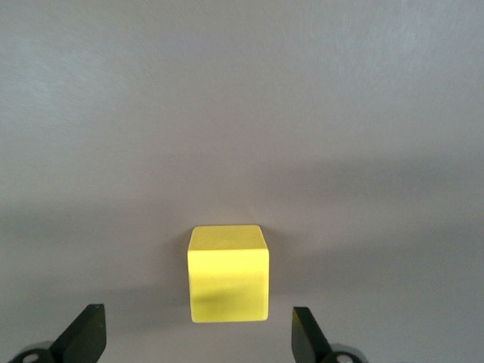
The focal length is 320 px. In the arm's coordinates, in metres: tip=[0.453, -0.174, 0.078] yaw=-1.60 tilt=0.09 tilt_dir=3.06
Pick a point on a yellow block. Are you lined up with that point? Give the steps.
Yellow block: at (229, 259)
Going straight down, the gripper lands at: (204, 285)
Error right in the image ≈ 0.015 m
Error up in the image ≈ 0.016 m
Image right, in the arm's axes = (cos(yaw), sin(yaw)) = (cos(-1.60), sin(-1.60)) = (-0.029, -1.000)
Image up, in the arm's axes = (-sin(yaw), cos(yaw)) = (1.000, -0.029)
Move = error right × image right + error up × image up = 0.015 × (-0.029, -1.000) + 0.016 × (1.000, -0.029) = (0.016, -0.015) m
New position = tip + move = (0.453, -0.174) + (0.016, -0.015) = (0.469, -0.189) m
Length of the move = √(0.016² + (-0.015)²) = 0.022 m
Lined up (within 0.02 m)? 0.022 ≥ 0.02, so no
